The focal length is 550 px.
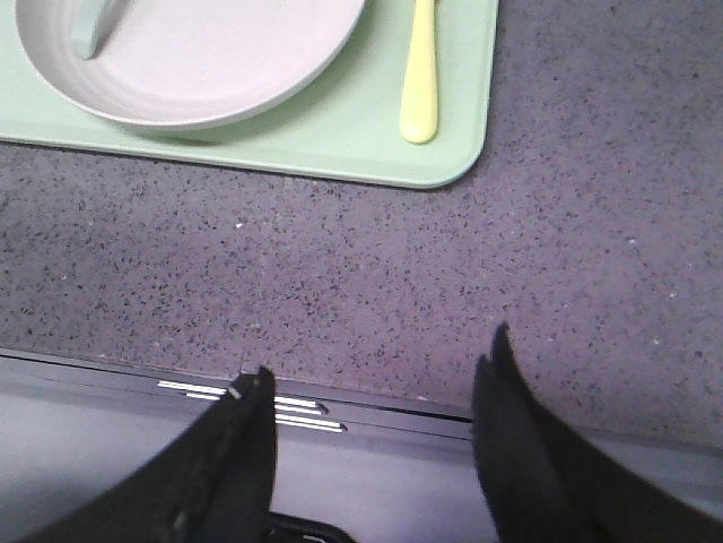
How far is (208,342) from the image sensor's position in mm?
299

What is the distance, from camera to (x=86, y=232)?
0.327 metres

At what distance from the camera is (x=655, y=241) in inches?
11.88

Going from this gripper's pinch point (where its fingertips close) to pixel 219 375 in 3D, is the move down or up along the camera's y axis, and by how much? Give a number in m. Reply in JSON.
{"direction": "down", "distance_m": 0.029}

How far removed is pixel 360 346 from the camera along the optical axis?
11.51 inches

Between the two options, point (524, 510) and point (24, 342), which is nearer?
point (524, 510)

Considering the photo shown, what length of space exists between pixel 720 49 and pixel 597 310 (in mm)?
190

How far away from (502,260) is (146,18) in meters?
0.281

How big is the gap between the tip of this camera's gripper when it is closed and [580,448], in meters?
0.046

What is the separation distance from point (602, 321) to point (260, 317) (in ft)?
0.589

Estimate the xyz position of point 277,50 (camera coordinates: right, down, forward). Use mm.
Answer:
(-52, -133, 357)

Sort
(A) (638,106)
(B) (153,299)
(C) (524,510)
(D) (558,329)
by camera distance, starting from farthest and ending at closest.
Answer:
(A) (638,106) > (B) (153,299) > (D) (558,329) > (C) (524,510)

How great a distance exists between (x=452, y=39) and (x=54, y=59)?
0.817ft

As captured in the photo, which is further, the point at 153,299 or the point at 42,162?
the point at 42,162

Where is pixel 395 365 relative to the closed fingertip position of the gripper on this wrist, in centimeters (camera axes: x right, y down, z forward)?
(1.7, 2.4, 17.1)

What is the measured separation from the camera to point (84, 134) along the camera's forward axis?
0.347 m

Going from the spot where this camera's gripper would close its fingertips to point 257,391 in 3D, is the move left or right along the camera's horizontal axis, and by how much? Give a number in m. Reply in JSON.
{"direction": "left", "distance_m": 0.021}

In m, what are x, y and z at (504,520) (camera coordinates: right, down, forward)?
(0.025, 0.045, 0.096)

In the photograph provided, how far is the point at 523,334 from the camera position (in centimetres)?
28.9

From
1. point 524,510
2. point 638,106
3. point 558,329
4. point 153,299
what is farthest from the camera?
point 638,106

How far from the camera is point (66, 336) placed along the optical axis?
305 millimetres

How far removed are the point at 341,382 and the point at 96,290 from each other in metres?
0.148

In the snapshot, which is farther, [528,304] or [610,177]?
[610,177]

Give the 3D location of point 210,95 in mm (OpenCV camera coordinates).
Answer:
(-92, -102, 350)

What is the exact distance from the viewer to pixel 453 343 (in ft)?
0.951

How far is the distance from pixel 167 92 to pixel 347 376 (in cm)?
21.1

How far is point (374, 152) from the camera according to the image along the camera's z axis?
1.087ft
